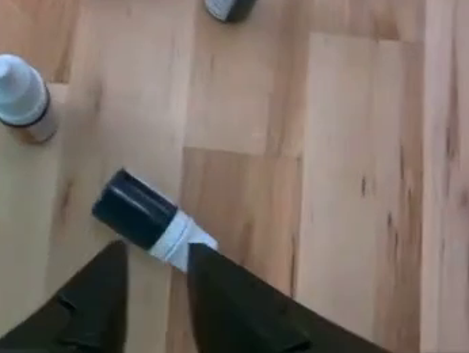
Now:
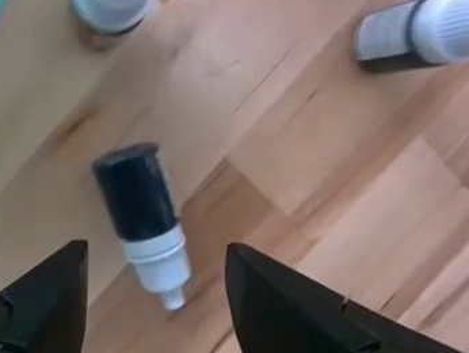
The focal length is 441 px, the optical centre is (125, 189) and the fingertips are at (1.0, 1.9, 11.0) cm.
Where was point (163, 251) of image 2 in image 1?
[179, 235]
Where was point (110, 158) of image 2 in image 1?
[98, 199]
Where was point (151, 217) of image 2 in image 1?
[150, 225]
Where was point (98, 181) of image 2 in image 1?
[100, 219]
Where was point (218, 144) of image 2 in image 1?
[172, 141]
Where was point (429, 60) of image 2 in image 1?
out of view
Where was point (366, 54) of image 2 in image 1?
[223, 12]
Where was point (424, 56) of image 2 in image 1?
out of view
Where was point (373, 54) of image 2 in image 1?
[226, 9]
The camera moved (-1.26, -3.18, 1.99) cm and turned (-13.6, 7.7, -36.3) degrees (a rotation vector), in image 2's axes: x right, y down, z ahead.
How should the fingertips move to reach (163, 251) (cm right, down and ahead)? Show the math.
Match in image 1: (179, 235)
Lens distortion: small
Corrected for the turn = (179, 235) rotated by (13.6, -7.7, 36.3) degrees = (118, 141)
Shift in y = 141 - 251 = -110 px
Pixels from centre = 141 - 189 = -48 px
Depth = (focal length · move down - pixels from centre · move ahead) / shift = (441 · (-3.18) - (-48) · 1.99) / (-110) = (-1402.38 - (-95.52)) / (-110) = -1306.86 / (-110) = 11.9 cm
Right of the camera = (x - centre x) · depth / focal length = (163 - 125) · 11.9 / 441 = 1.0 cm
Down from the camera = (y - centre y) · depth / focal length = (251 - 189) · 11.9 / 441 = 1.7 cm
Offset = (right, down, depth) - fingertips = (1.0, 1.7, 11.9) - (1.0, 1.9, 11.0) = (0.0, -0.2, 0.9) cm
Between the fingers? maybe
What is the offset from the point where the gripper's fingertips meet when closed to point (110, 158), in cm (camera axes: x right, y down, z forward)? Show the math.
Match in image 1: (98, 199)
Lens distortion: small
Corrected for the turn = (98, 199) rotated by (13.6, -7.7, 36.3) degrees = (72, 61)
Shift in y = 61 - 158 = -97 px
Pixels from centre = 61 - 189 = -128 px
Depth = (focal length · move down - pixels from centre · move ahead) / shift = (441 · (-3.18) - (-128) · 1.99) / (-97) = (-1402.38 - (-254.72)) / (-97) = -1147.66 / (-97) = 11.8 cm
Right of the camera = (x - centre x) · depth / focal length = (110 - 125) · 11.8 / 441 = -0.4 cm
Down from the camera = (y - centre y) · depth / focal length = (158 - 189) · 11.8 / 441 = -0.8 cm
Offset = (right, down, depth) - fingertips = (-0.4, -0.8, 11.8) - (1.0, 1.9, 11.0) = (-1.4, -2.7, 0.8) cm
Between the fingers? no
